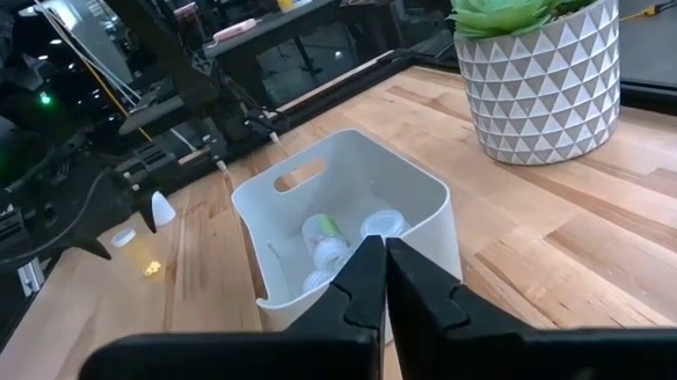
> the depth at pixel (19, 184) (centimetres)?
Somewhere near 31.2 cm.
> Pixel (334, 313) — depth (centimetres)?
6.3 cm.
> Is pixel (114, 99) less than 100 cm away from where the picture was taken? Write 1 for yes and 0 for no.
0
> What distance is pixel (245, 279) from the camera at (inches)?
Pixel (245, 279) sits about 15.7 in away.
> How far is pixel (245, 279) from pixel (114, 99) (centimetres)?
My estimate is 336.4 cm.
